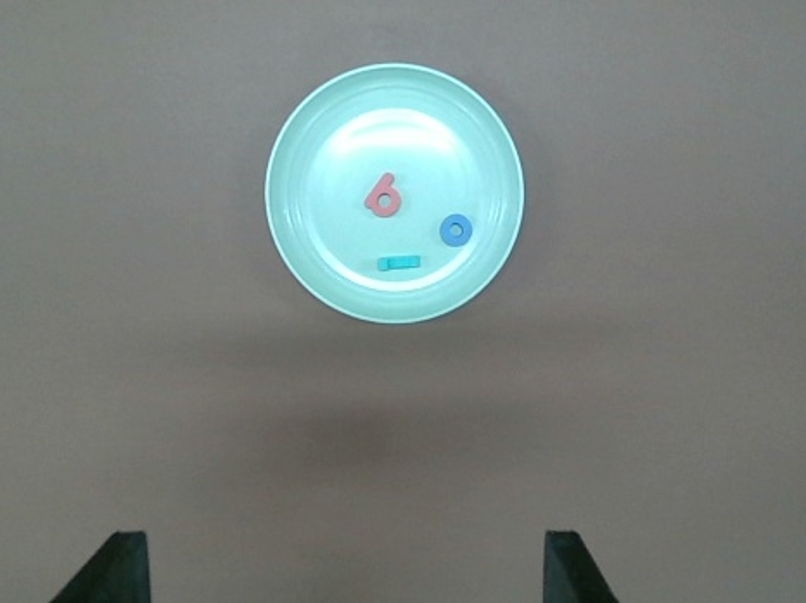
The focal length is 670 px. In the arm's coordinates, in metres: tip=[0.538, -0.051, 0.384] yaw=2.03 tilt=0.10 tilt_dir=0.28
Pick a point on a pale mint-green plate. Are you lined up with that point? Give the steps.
Pale mint-green plate: at (403, 254)
Going straight down, the gripper lands at: (387, 280)
Offset right in the picture ≈ 0.014 m
Offset up in the picture ≈ 0.021 m
Picture right, in the arm's axes = (cos(yaw), sin(yaw)) = (cos(2.03), sin(2.03)) = (-0.443, 0.896)
Picture up, in the arm's axes = (-sin(yaw), cos(yaw)) = (-0.896, -0.443)
Move = offset right * picture right + offset up * picture up = 0.014 * (-0.443, 0.896) + 0.021 * (-0.896, -0.443) = (-0.025, 0.003) m
New position = tip + move = (0.538, -0.051) + (-0.025, 0.003) = (0.513, -0.048) m
Length of the move = sqrt((-0.025)^2 + 0.003^2) = 0.025 m
Lined up (within 0.02 m)? 0.025 >= 0.02, so no
